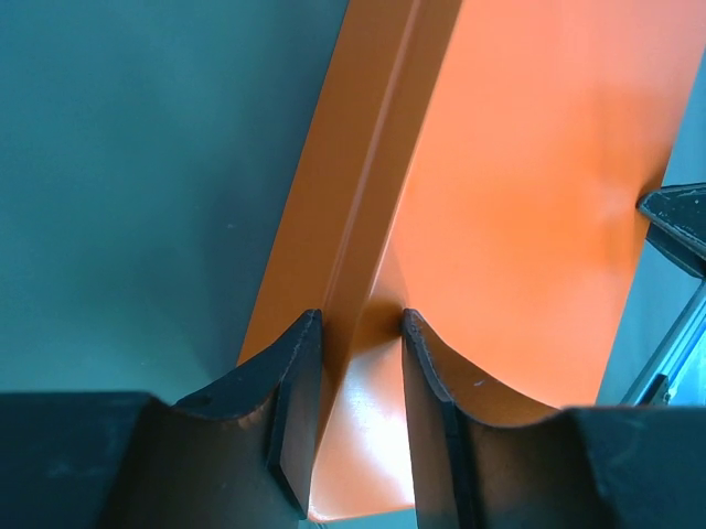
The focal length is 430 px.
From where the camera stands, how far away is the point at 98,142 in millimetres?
141

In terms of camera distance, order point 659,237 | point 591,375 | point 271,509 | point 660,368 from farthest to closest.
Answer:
point 660,368, point 659,237, point 591,375, point 271,509

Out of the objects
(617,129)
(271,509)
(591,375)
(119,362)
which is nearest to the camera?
(271,509)

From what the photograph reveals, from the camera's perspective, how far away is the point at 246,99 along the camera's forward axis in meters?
0.17

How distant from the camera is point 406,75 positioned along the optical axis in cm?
14.7

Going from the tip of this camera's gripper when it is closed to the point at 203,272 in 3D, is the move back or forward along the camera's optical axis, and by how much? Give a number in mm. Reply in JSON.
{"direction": "forward", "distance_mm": 23}

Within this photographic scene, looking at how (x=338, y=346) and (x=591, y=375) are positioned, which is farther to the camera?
(x=591, y=375)

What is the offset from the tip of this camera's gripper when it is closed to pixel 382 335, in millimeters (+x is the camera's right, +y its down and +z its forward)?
(7, 4, -4)

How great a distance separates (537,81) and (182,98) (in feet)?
0.44

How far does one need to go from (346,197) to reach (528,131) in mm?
78

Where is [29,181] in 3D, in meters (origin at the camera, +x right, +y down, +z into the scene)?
(-0.102, -0.026, 0.132)

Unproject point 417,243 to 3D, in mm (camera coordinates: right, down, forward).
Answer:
(20, -8, 146)

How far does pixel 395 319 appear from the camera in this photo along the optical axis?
0.15 metres

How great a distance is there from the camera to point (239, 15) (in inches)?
6.33

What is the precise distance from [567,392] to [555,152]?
0.13 metres

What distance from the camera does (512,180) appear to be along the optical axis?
169 mm

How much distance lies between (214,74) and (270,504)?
0.15m

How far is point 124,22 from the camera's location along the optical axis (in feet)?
0.46

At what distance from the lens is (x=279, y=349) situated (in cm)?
10.6

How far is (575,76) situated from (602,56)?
0.02 metres

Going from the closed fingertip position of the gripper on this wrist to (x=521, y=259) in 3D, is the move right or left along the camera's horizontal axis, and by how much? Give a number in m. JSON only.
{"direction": "right", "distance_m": 0.068}

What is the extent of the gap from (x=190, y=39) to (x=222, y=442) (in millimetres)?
152

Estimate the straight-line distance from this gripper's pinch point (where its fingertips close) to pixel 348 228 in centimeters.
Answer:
3.2

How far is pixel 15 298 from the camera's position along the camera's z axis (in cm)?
13.6

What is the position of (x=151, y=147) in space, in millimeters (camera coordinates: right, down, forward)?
(-73, -42, 151)

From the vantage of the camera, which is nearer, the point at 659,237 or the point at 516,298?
the point at 516,298

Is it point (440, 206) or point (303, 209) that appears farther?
point (303, 209)
